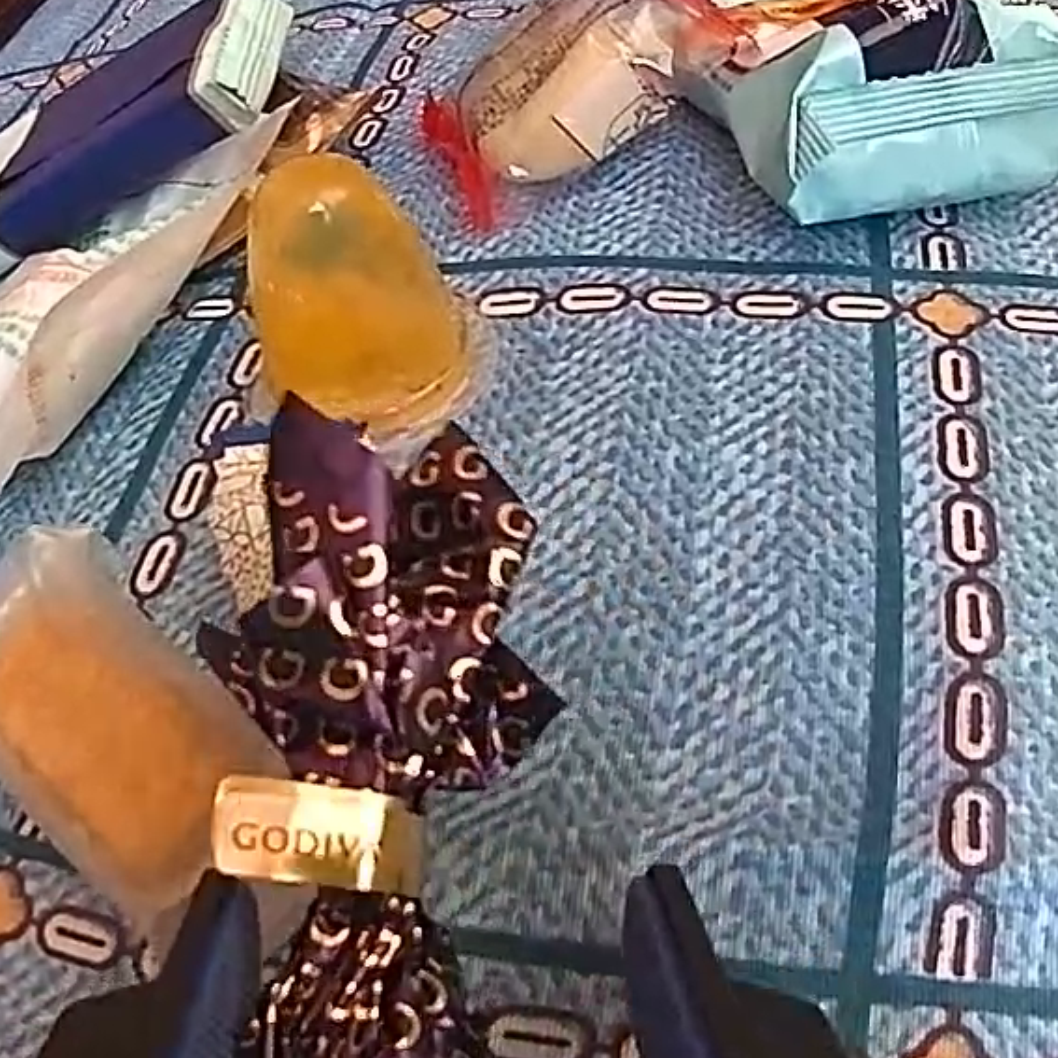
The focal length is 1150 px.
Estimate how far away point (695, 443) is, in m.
0.17
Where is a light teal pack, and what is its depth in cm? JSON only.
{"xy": [937, 105], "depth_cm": 17.2}
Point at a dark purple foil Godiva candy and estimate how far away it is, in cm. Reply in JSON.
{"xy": [359, 1038], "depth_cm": 10.8}
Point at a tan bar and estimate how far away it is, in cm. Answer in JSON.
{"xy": [97, 721], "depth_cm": 15.0}
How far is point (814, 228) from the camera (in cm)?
20.0
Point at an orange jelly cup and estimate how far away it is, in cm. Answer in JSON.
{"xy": [349, 292], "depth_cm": 17.9}
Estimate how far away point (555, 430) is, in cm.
18.3
